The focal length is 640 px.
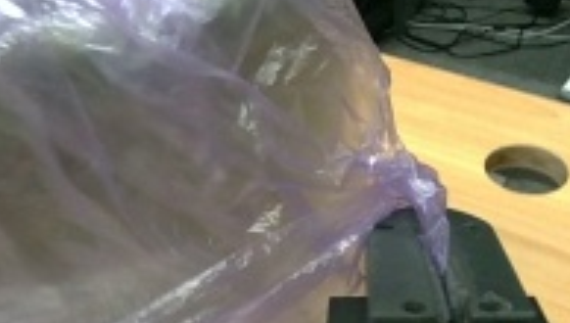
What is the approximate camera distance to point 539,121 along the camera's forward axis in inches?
16.02

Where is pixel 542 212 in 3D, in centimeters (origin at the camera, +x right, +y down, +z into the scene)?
(14.1, 2.8, 33.5)

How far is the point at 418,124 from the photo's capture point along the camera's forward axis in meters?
0.414

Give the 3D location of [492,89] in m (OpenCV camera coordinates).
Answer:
(0.147, -0.051, 0.443)

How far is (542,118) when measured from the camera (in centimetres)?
40.9

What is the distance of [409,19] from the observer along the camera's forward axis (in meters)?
1.932

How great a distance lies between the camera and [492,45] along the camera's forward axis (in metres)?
1.849

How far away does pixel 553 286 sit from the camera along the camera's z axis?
0.292 metres

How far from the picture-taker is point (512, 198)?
1.135ft

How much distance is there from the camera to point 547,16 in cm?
195.2

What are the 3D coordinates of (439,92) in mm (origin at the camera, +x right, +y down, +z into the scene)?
(109, -49, 446)

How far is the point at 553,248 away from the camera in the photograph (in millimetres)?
313
